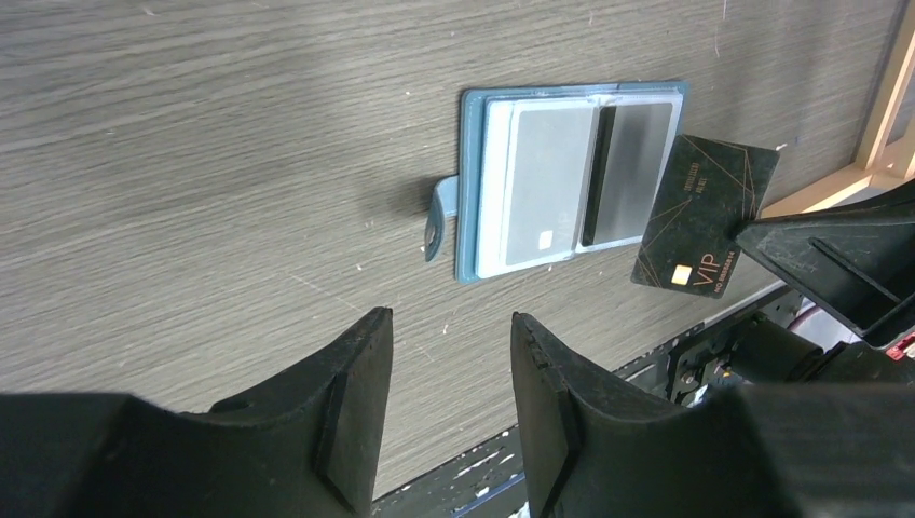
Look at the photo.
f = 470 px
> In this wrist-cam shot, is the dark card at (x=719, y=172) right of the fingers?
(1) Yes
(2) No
1
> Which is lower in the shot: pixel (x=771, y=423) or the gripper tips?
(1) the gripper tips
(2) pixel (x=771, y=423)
2
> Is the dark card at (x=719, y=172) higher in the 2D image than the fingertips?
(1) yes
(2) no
1
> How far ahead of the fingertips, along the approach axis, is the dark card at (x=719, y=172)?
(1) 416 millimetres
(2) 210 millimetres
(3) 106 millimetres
3
